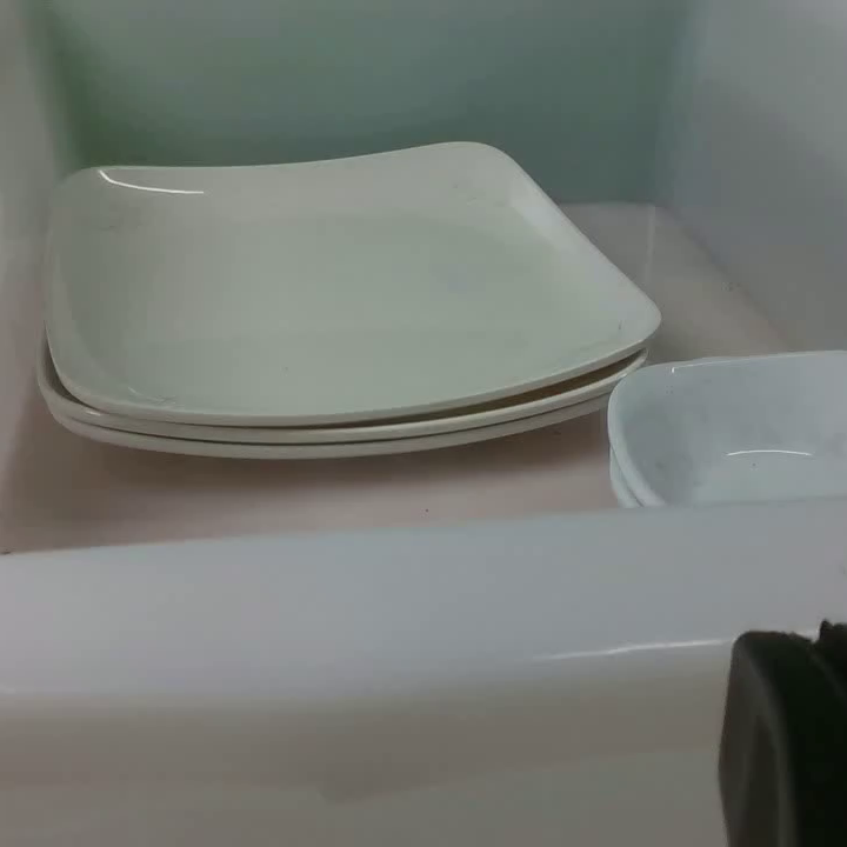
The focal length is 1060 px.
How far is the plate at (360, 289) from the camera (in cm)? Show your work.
Actual size ~ 24.0 cm
Edges: (47, 308), (617, 268)
Size in pixels = sqrt((617 - 47)**2 + (308 - 268)**2) = 571 px
Distance from the camera = focal length * actual size / size in pixels = 1060 * 24.0 / 571 = 44.6 cm
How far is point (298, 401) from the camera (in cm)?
39.3
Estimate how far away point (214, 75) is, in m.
0.561
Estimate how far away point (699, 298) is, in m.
0.533
